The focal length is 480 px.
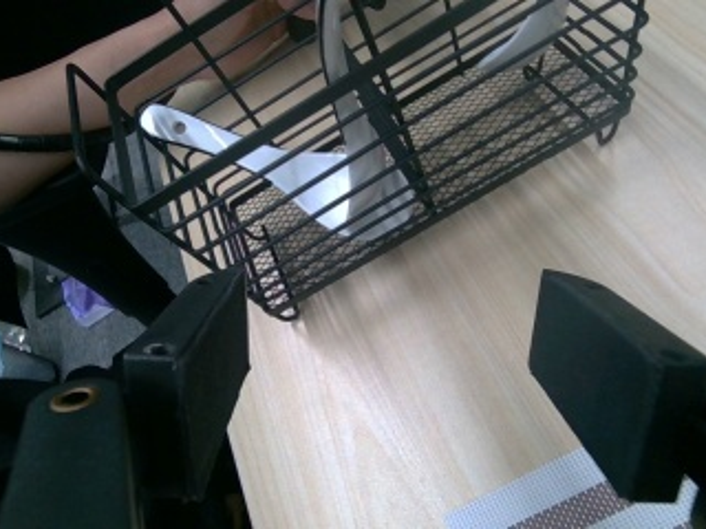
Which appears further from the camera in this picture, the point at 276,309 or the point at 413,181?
the point at 276,309

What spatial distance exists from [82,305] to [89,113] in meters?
1.02

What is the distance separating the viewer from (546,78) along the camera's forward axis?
23.9 cm

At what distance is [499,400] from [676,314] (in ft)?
0.28

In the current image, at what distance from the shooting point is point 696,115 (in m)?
0.24

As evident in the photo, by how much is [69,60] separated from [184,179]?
0.24 m

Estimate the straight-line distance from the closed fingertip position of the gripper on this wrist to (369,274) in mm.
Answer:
156

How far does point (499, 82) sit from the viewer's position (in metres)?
0.29

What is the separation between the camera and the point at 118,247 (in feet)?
1.62

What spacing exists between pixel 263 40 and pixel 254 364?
239mm

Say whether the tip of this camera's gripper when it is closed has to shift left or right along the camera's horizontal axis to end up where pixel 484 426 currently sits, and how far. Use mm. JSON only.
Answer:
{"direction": "right", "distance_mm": 52}

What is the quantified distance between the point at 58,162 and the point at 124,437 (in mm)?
347

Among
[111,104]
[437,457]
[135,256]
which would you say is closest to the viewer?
[111,104]

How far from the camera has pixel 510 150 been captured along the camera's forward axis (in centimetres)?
27.0

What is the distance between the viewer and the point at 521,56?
0.732ft

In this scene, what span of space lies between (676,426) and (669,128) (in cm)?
22.9

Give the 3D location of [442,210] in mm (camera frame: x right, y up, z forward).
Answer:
(43, 26, 234)

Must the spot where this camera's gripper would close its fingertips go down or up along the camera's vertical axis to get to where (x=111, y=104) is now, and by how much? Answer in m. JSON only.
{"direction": "up", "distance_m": 0.072}

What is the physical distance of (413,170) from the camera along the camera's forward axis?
0.684 feet

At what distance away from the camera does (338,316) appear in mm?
264

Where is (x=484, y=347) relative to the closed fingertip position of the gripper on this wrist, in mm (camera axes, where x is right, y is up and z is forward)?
(56, -33, 118)

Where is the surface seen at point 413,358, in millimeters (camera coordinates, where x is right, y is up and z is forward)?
(30, -47, 240)

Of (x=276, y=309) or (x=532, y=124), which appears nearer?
(x=276, y=309)

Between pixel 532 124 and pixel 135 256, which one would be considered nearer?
pixel 532 124

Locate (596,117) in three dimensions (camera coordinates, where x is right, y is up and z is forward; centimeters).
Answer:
(11.1, 6.7, 21.9)

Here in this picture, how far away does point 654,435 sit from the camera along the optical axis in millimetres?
68

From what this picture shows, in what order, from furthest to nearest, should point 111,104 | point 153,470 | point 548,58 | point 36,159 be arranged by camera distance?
point 36,159 → point 548,58 → point 111,104 → point 153,470
